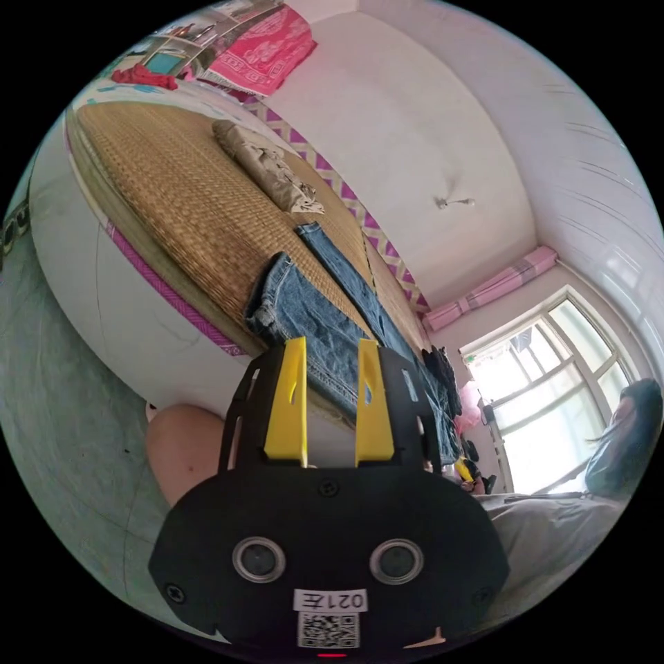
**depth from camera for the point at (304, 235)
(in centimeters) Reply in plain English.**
I'd say 61.9 cm.

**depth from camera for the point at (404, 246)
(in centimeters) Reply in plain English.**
I'd say 297.7 cm.

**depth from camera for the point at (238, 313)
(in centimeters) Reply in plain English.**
I'd say 32.4 cm.

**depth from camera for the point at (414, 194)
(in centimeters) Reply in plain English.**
I'd say 236.4 cm.

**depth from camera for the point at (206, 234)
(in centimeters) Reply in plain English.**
I'd say 31.1 cm.

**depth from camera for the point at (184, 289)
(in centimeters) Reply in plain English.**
I'd say 27.8 cm.

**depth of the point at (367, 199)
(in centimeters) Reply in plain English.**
Roughly 250.4 cm.

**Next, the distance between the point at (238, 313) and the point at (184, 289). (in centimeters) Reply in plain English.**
Somewhere around 11.4 cm.

